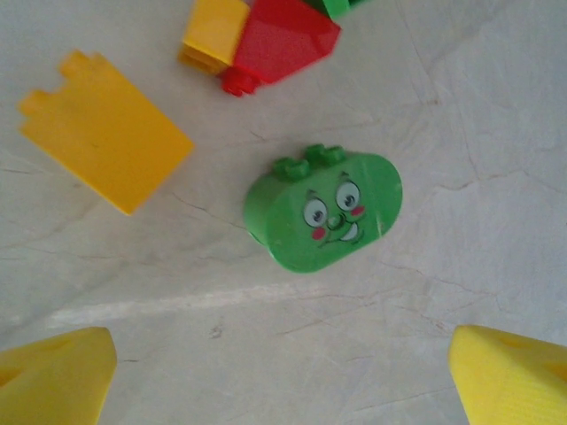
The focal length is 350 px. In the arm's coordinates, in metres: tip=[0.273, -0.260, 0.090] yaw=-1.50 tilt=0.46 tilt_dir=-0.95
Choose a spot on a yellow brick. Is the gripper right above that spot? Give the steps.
Yellow brick: at (105, 142)
Going straight down, the gripper lands at: (218, 259)
Error right in the image ≈ -0.039 m
Error up in the image ≈ 0.054 m
Image right, in the arm's axes = (cos(yaw), sin(yaw)) = (cos(-1.50), sin(-1.50)) = (0.071, -0.997)
Image up, in the arm's axes = (-sin(yaw), cos(yaw)) = (0.997, 0.071)
Move = error right × image right + error up × image up = -0.039 × (0.071, -0.997) + 0.054 × (0.997, 0.071) = (0.051, 0.043) m
Goal = tip + move = (0.273, -0.260) + (0.051, 0.043) = (0.324, -0.217) m
Length of the move = √(0.051² + 0.043²) = 0.067 m
Lined up (within 0.02 m)? 0.067 ≥ 0.02, so no
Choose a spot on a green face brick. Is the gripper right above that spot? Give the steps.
Green face brick: at (323, 218)
Going straight down, the gripper lands at: (218, 259)
Error right in the image ≈ 0.035 m
Error up in the image ≈ 0.024 m
Image right, in the arm's axes = (cos(yaw), sin(yaw)) = (cos(-1.50), sin(-1.50)) = (0.071, -0.997)
Image up, in the arm's axes = (-sin(yaw), cos(yaw)) = (0.997, 0.071)
Move = error right × image right + error up × image up = 0.035 × (0.071, -0.997) + 0.024 × (0.997, 0.071) = (0.026, -0.033) m
Goal = tip + move = (0.273, -0.260) + (0.026, -0.033) = (0.299, -0.293) m
Length of the move = √(0.026² + (-0.033)²) = 0.042 m
Lined up (within 0.02 m)? 0.042 ≥ 0.02, so no
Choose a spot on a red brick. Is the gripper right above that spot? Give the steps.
Red brick: at (284, 40)
Going straight down, the gripper lands at: (218, 259)
Error right in the image ≈ 0.018 m
Error up in the image ≈ 0.086 m
Image right, in the arm's axes = (cos(yaw), sin(yaw)) = (cos(-1.50), sin(-1.50)) = (0.071, -0.997)
Image up, in the arm's axes = (-sin(yaw), cos(yaw)) = (0.997, 0.071)
Move = error right × image right + error up × image up = 0.018 × (0.071, -0.997) + 0.086 × (0.997, 0.071) = (0.087, -0.012) m
Goal = tip + move = (0.273, -0.260) + (0.087, -0.012) = (0.360, -0.272) m
Length of the move = √(0.087² + (-0.012)²) = 0.088 m
Lined up (within 0.02 m)? 0.088 ≥ 0.02, so no
